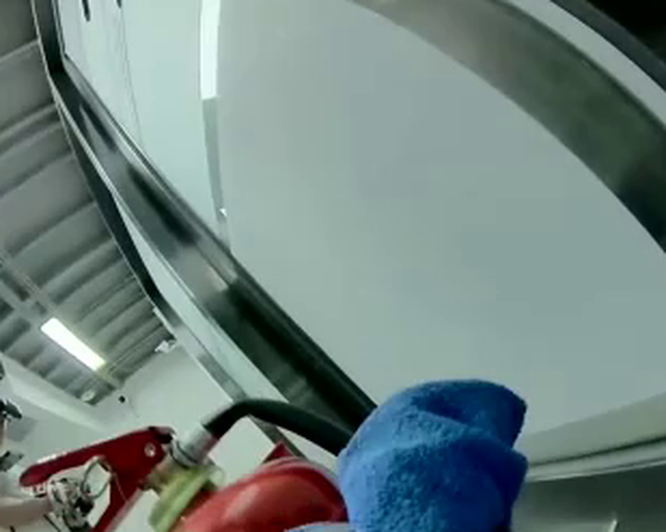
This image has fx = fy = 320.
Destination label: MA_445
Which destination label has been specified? The specified destination label is MA_445.
The point @ (x=429, y=530) is how far from the camera? In centimetres, please. Round it. Spell it out. Six centimetres.
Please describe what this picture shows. A tilted indoor view shows a red fire extinguisher with a black hose and a fuzzy blue cloth in front of a large pale surface with dark, shiny edging, beneath a ribbed ceiling with a bright light.
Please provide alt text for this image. A red fire extinguisher and fuzzy blue fabric are seen at a tilted angle inside a room with a ribbed ceiling.
Taking depth into account, what's the distance between the point @ (x=429, y=530) and the spot at pixel (x=298, y=390)? In centimetres, please. Round it. Spell it out. Sixty-nine centimetres.
Measured from the camera, is the spot at pixel (x=649, y=518) farther than the spot at pixel (x=298, y=390)? No.
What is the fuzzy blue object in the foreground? A piece of blue fabric
